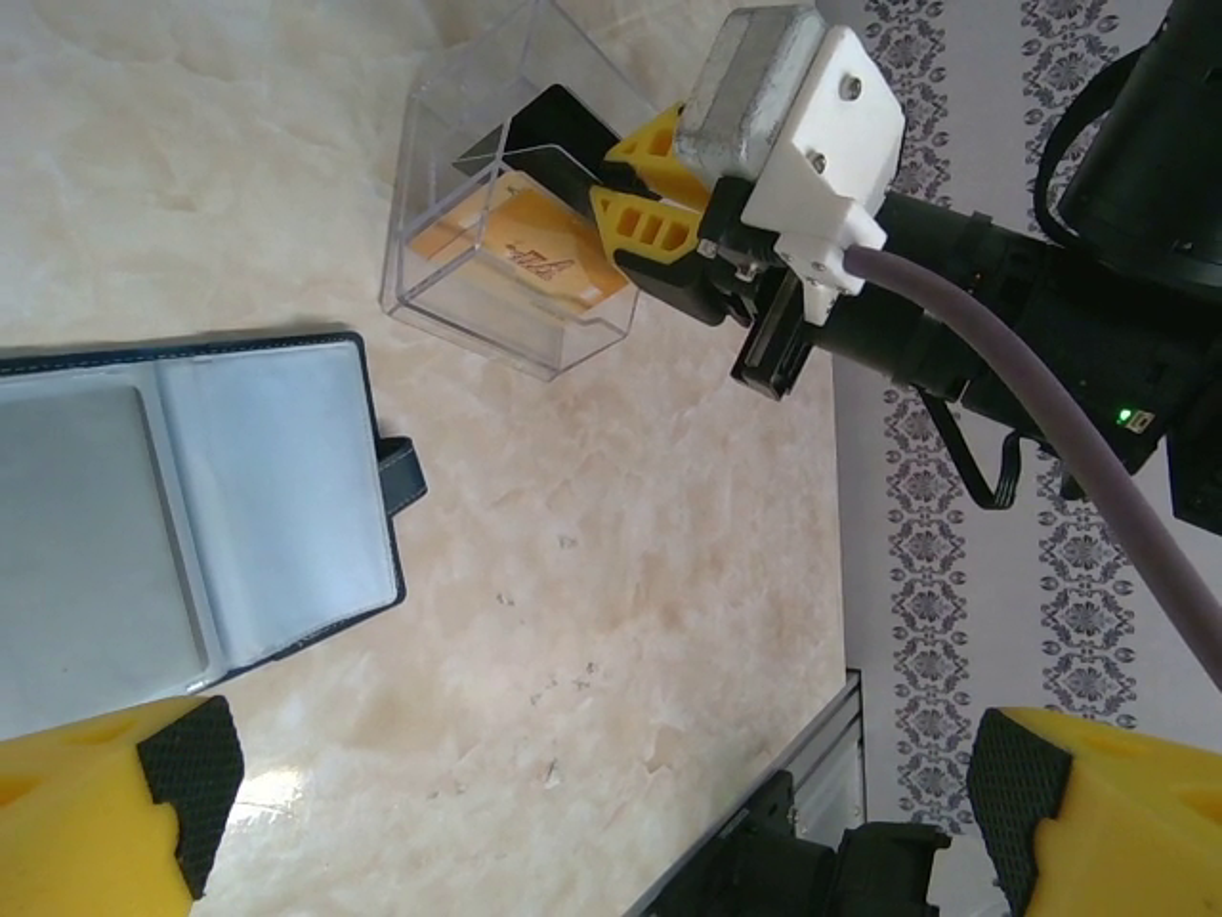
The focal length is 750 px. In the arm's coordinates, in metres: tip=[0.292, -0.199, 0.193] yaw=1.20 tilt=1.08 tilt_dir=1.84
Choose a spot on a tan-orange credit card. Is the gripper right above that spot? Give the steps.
Tan-orange credit card: pixel (526, 249)
Going straight down, the gripper lands at: (44, 634)
Error right in the picture ≈ 0.150 m
Error up in the picture ≈ 0.142 m
Picture right, in the arm's axes = (cos(yaw), sin(yaw)) = (cos(1.20), sin(1.20)) = (0.362, 0.932)
Picture up, in the arm's axes = (-sin(yaw), cos(yaw)) = (-0.932, 0.362)
Move = error right × picture right + error up × picture up = 0.150 × (0.362, 0.932) + 0.142 × (-0.932, 0.362) = (-0.078, 0.191) m
Goal = tip + move = (0.292, -0.199) + (-0.078, 0.191) = (0.214, -0.008) m
Length of the move = √((-0.078)² + 0.191²) = 0.206 m
Lined up (within 0.02 m)? 0.206 ≥ 0.02, so no
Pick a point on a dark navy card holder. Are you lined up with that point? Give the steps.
Dark navy card holder: pixel (191, 516)
Going straight down, the gripper lands at: (44, 634)
Error right in the picture ≈ 0.036 m
Error up in the picture ≈ 0.030 m
Picture right, in the arm's axes = (cos(yaw), sin(yaw)) = (cos(1.20), sin(1.20)) = (0.362, 0.932)
Picture up, in the arm's axes = (-sin(yaw), cos(yaw)) = (-0.932, 0.362)
Move = error right × picture right + error up × picture up = 0.036 × (0.362, 0.932) + 0.030 × (-0.932, 0.362) = (-0.015, 0.044) m
Goal = tip + move = (0.292, -0.199) + (-0.015, 0.044) = (0.277, -0.155) m
Length of the move = √((-0.015)² + 0.044²) = 0.046 m
Lined up (within 0.02 m)? 0.046 ≥ 0.02, so no
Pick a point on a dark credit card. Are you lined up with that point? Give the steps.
Dark credit card: pixel (554, 125)
Going straight down, the gripper lands at: (44, 634)
Error right in the picture ≈ 0.130 m
Error up in the picture ≈ 0.178 m
Picture right, in the arm's axes = (cos(yaw), sin(yaw)) = (cos(1.20), sin(1.20)) = (0.362, 0.932)
Picture up, in the arm's axes = (-sin(yaw), cos(yaw)) = (-0.932, 0.362)
Move = error right × picture right + error up × picture up = 0.130 × (0.362, 0.932) + 0.178 × (-0.932, 0.362) = (-0.119, 0.186) m
Goal = tip + move = (0.292, -0.199) + (-0.119, 0.186) = (0.173, -0.013) m
Length of the move = √((-0.119)² + 0.186²) = 0.221 m
Lined up (within 0.02 m)? 0.221 ≥ 0.02, so no
